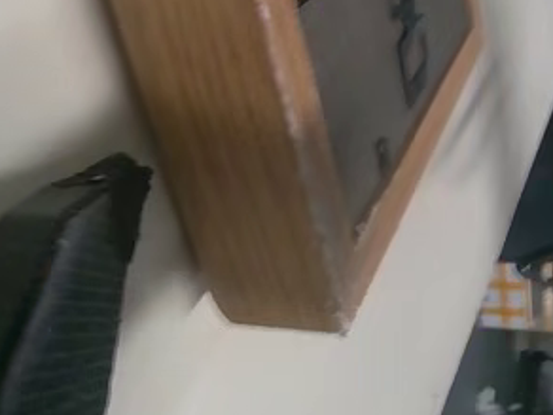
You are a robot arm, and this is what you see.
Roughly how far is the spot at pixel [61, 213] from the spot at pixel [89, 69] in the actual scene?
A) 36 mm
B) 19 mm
A
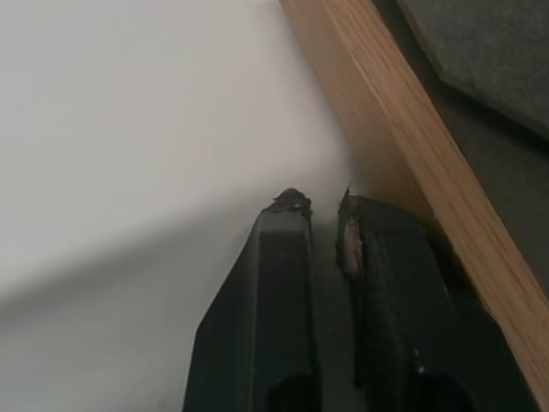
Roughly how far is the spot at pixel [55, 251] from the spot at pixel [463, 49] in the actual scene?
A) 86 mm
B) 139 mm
A
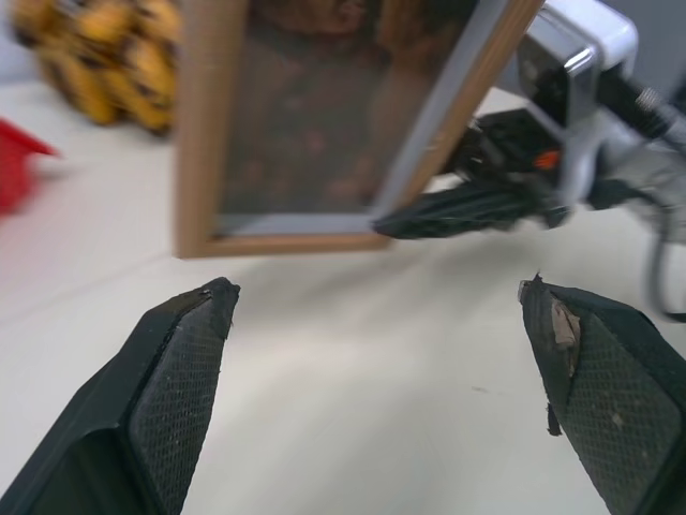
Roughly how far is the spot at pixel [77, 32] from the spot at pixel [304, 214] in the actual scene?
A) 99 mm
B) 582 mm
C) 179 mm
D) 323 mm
D
